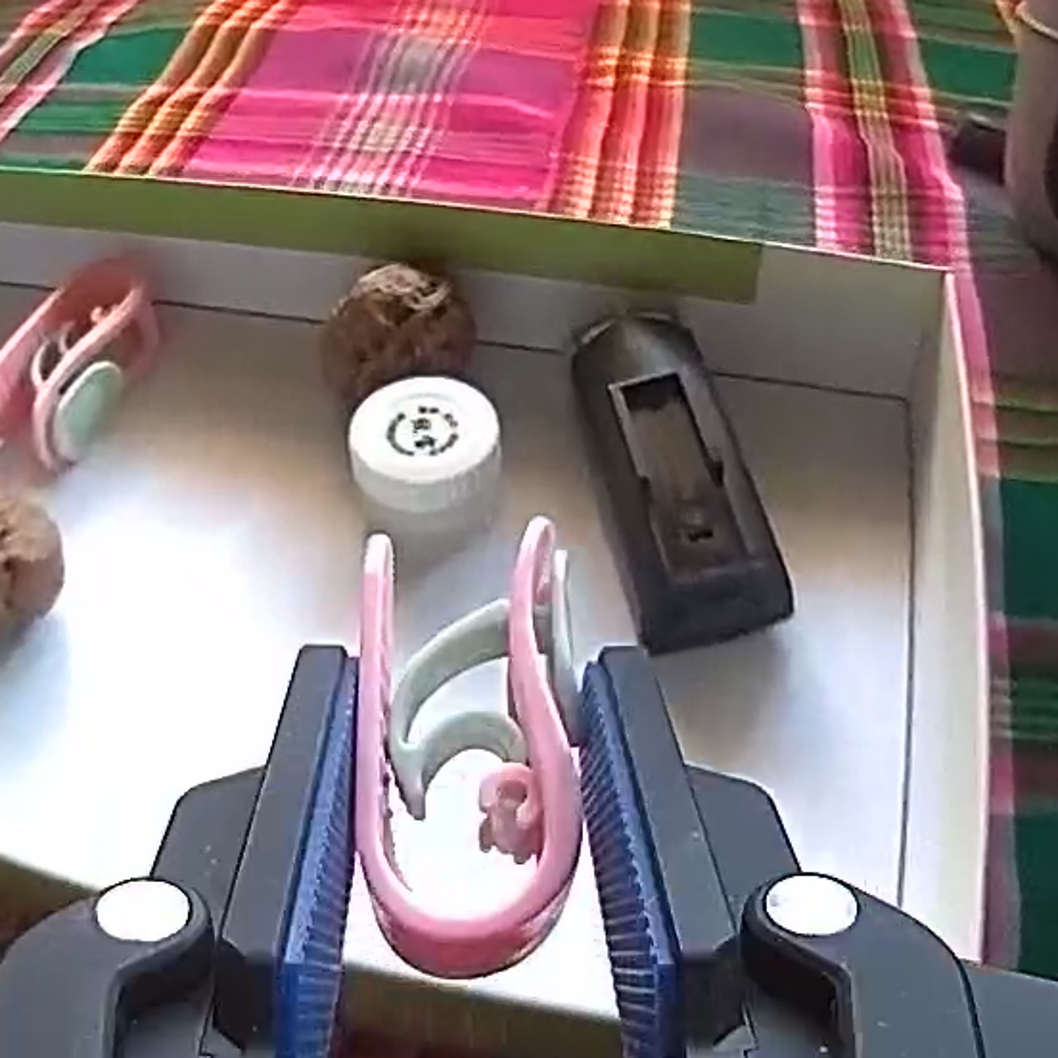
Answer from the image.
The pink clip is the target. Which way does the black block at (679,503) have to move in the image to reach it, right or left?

Left.

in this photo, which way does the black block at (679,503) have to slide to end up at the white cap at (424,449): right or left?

Left.

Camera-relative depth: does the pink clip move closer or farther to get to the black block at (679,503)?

Farther.

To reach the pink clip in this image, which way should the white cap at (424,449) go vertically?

Down.

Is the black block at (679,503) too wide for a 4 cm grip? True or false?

False.

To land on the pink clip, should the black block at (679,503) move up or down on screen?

Down.

